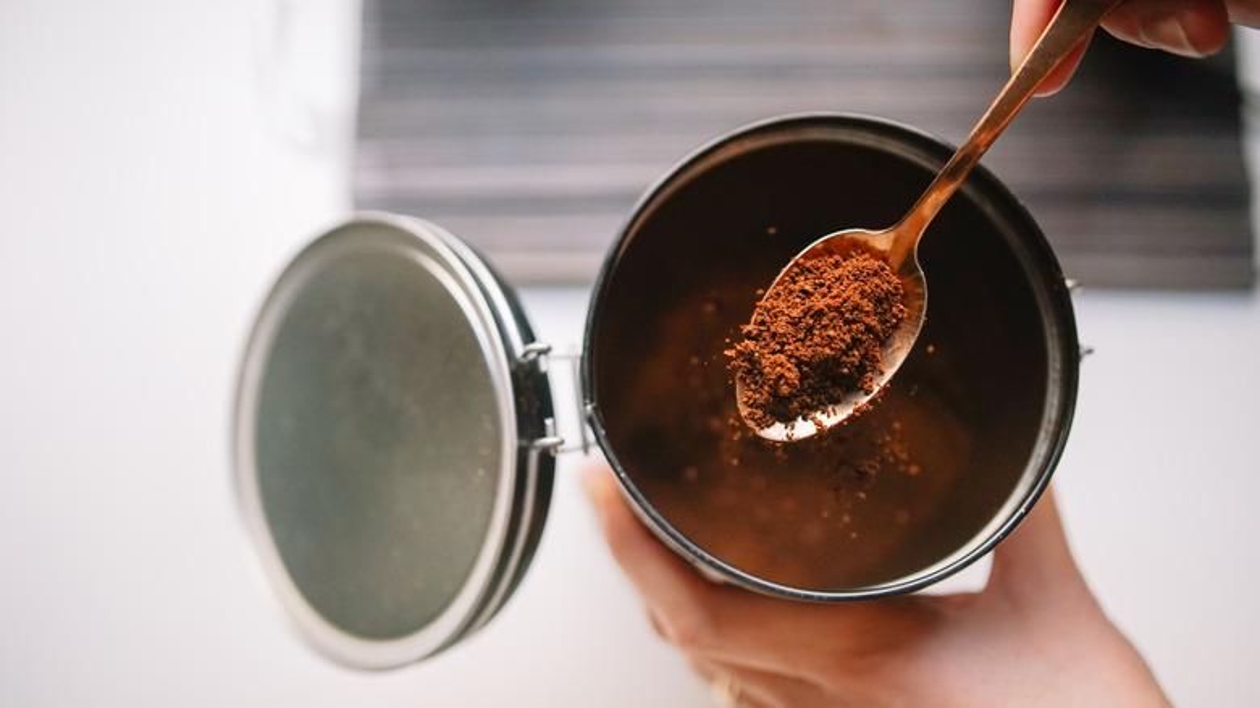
Edge to edge, how wide is the spoon bowl at <887, 346>, in m?

Just about 0.030 m.

How far does the spoon bowl at <887, 346> sit from the stainless steel canister at <474, 419>, in m?

roughly 0.091 m

Which would measure longer end to end, the spoon bowl at <887, 346> or the stainless steel canister at <474, 419>?

The stainless steel canister is bigger.

Give me a length estimate for the circular lid at <390, 442>. (Unit: m)

0.109 m or so.

